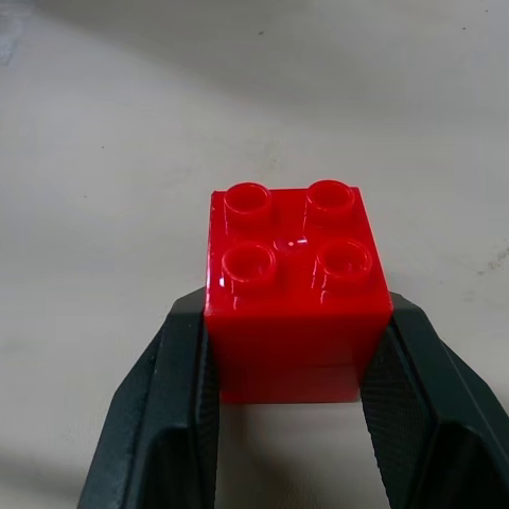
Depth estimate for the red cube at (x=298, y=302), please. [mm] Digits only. 70
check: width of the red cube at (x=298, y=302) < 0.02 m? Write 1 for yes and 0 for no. 0
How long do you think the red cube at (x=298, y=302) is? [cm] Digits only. 4.5
